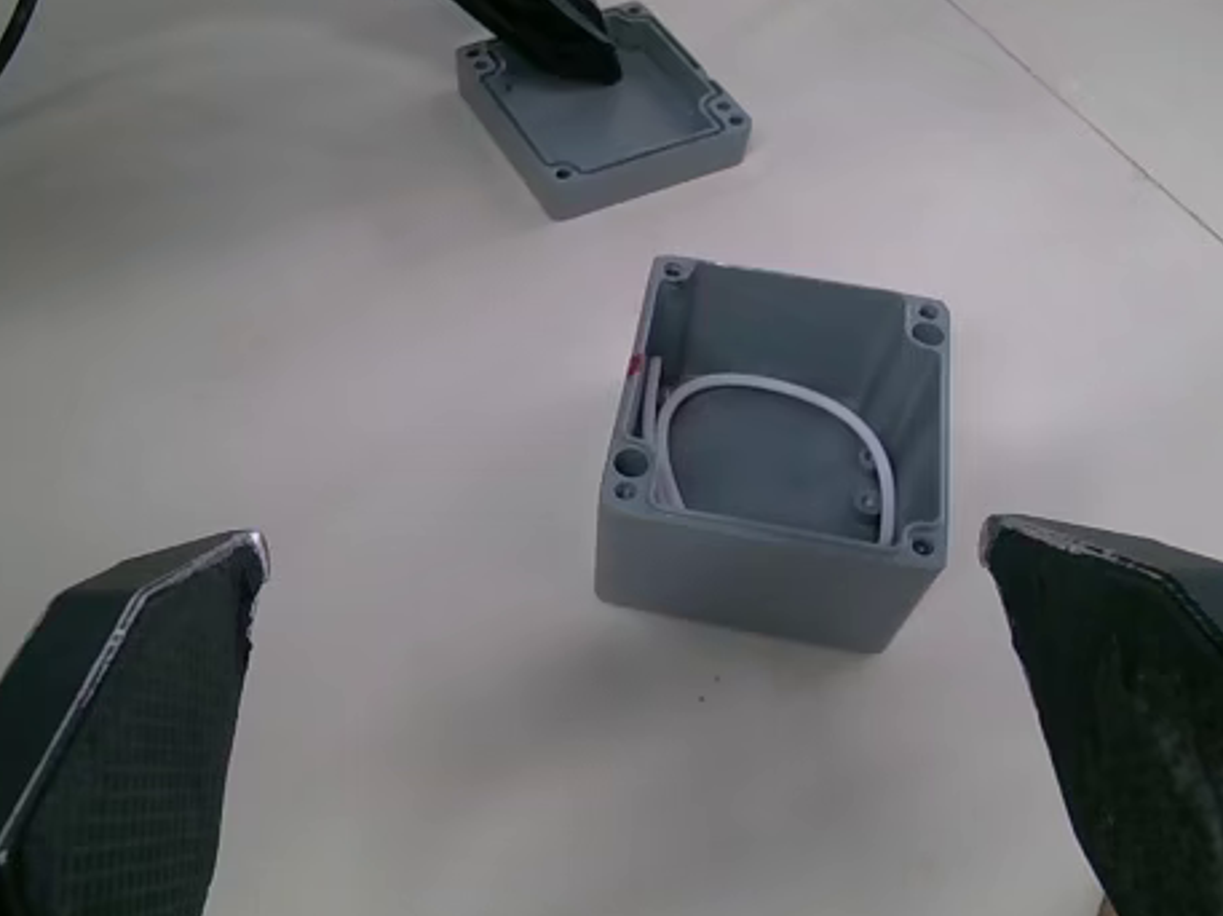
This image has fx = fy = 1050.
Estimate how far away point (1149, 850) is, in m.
0.076
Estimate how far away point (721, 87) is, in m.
0.363
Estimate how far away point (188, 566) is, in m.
0.086
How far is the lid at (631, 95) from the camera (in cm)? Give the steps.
Physical span ≈ 7.7 cm
Opposite edges: (494, 139), (706, 72)
Span in the image = √((706 - 494)² + (139 - 72)²) = 222 px
Depth = focal length × physical span / span in the image = 1050 × 7.7 / 222 = 36.4 cm
